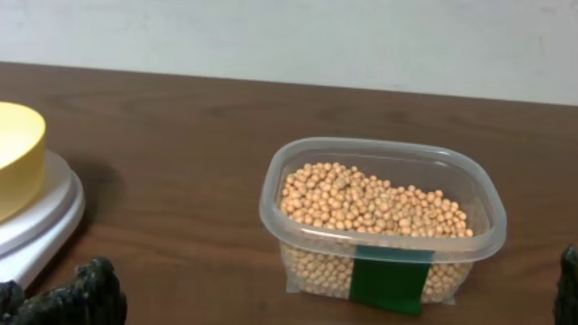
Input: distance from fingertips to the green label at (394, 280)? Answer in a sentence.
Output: The separation between the fingertips and the green label at (394, 280) measures 0.188 metres.
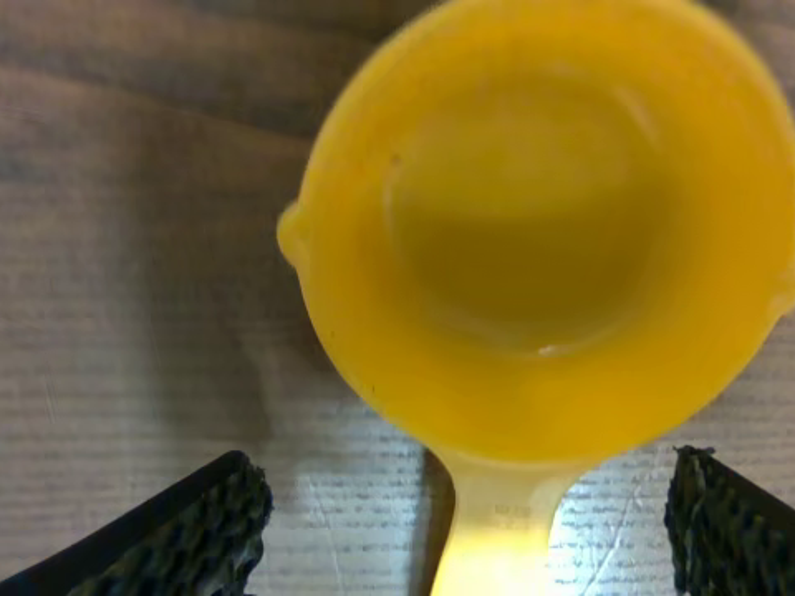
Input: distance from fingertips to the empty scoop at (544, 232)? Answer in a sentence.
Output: The separation between the fingertips and the empty scoop at (544, 232) measures 0.047 metres.
